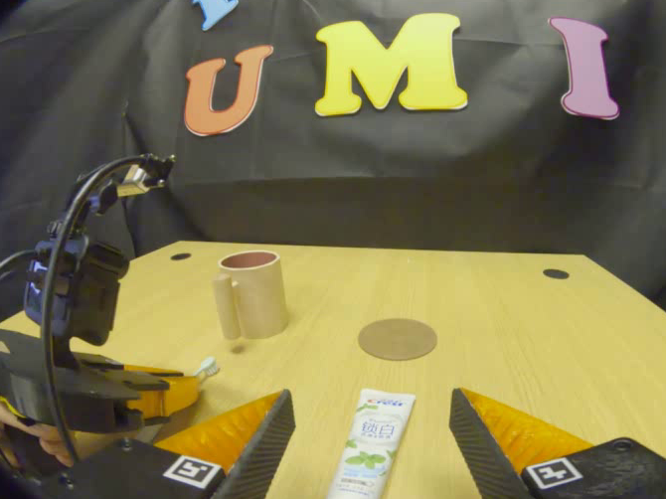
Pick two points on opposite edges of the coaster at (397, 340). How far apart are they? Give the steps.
Physical size ≈ 9.2 cm
Edge pixels: (358, 339), (436, 339)
Size in the image = 436 - 358 = 78 px
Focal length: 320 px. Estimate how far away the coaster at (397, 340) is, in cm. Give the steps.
Depth = focal length · physical size / size in the image = 320 · 9.2 / 78 = 37.7 cm
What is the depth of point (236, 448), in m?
0.087
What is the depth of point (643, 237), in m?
0.564
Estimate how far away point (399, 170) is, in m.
0.669
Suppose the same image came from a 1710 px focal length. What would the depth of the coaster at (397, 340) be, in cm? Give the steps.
Depth = focal length · physical size / size in the image = 1710 · 9.2 / 78 = 201.7 cm
